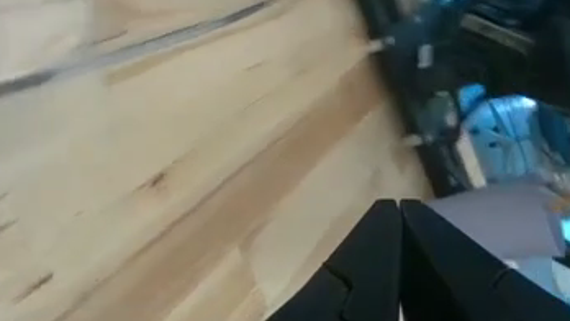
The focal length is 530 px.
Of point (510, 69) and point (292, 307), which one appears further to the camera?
point (510, 69)

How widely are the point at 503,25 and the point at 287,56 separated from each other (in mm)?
163

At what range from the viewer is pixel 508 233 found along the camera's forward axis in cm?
43.3

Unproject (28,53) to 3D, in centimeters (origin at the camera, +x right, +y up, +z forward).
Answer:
(-11.2, 4.8, 24.8)

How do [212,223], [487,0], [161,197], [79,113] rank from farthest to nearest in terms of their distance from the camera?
[487,0] > [212,223] > [161,197] > [79,113]

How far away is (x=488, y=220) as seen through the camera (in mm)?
446

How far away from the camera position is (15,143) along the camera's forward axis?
9.28 inches

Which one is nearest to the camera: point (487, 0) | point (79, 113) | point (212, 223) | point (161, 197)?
point (79, 113)

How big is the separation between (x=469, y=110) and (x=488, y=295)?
54.1 centimetres

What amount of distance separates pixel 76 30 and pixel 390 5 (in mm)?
370

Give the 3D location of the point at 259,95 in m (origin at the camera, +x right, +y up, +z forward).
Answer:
(-0.017, 0.045, 0.371)

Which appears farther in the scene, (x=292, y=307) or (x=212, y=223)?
(x=212, y=223)

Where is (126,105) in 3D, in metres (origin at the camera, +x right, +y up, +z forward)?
(-0.080, 0.029, 0.283)

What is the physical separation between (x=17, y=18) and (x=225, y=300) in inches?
6.85

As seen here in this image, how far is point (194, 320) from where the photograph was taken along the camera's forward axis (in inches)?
11.31

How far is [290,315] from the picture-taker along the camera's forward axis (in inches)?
2.48

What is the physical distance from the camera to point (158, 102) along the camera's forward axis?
30.0 centimetres

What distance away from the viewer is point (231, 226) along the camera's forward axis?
323 millimetres

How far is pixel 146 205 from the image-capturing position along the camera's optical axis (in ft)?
0.918

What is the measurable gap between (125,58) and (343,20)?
26.5 centimetres

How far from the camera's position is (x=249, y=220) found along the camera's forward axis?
33.6cm

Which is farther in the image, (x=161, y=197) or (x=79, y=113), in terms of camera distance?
(x=161, y=197)

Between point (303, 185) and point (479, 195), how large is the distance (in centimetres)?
18.0
